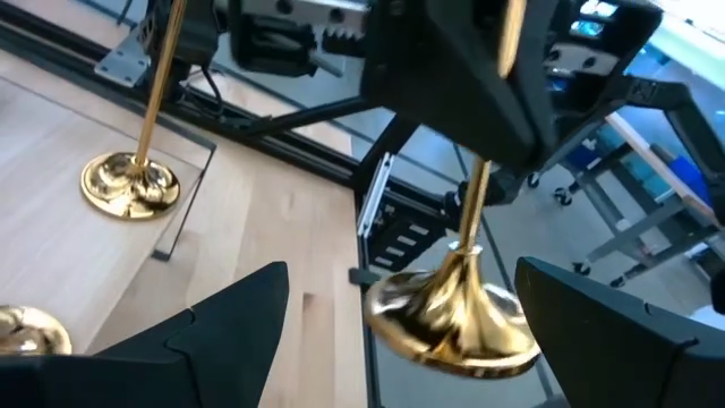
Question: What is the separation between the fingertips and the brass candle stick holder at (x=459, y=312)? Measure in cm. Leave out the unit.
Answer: 2.7

